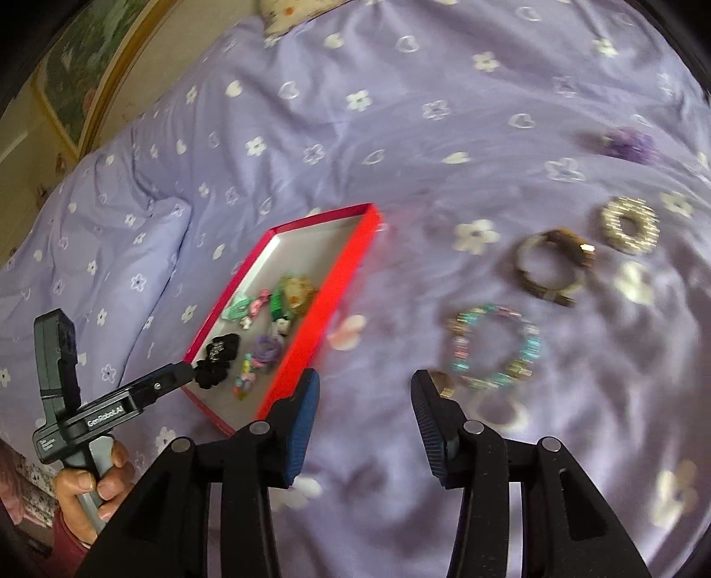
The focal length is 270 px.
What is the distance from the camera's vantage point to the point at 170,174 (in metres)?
0.593

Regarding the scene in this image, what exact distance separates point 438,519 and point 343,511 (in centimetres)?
6.0

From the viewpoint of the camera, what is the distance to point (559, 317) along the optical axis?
151 millimetres

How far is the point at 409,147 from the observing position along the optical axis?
36.5 centimetres

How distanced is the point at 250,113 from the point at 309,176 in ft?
0.693

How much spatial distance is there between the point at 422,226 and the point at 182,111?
2.190 ft

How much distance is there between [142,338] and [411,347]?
2.135ft

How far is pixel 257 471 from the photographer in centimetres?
5.9

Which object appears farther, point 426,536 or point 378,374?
point 378,374

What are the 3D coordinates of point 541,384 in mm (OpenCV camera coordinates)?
(107, 47, 132)

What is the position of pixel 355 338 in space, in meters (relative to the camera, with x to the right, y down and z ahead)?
(-0.005, 0.028, 0.229)

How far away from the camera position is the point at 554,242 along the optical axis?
17.8 centimetres

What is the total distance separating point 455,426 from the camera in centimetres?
7.7

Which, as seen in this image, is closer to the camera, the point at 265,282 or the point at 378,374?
the point at 378,374

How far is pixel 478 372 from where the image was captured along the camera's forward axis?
0.526ft

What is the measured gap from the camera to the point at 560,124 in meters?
0.247

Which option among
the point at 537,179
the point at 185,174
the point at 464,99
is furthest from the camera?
the point at 185,174
